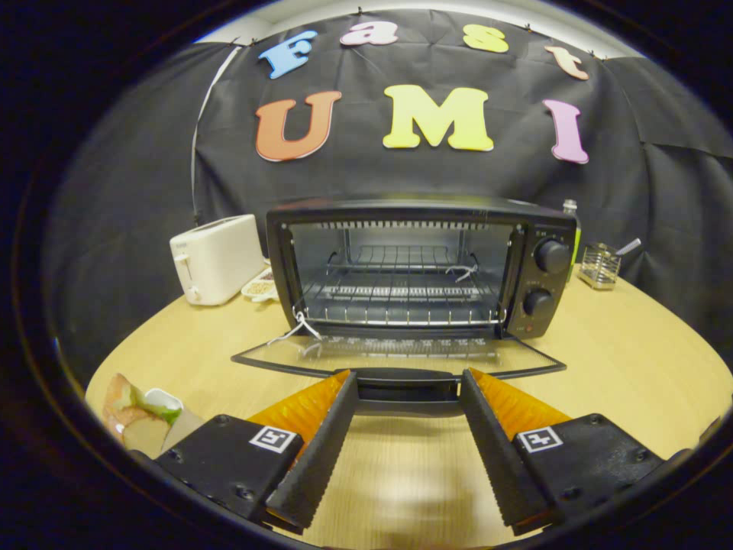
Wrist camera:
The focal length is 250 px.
the black toaster oven near (544, 275) depth value - 22.6 cm.
distance from camera to the utensil near (599, 265) - 37.2 cm.
lens-to-small dish near (261, 288) distance - 49.6 cm.
sensor-to-white pop-up toaster near (215, 260) distance - 42.5 cm.
depth order pixel (211, 327) vs pixel (407, 173) - farther - Pixel (407, 173).
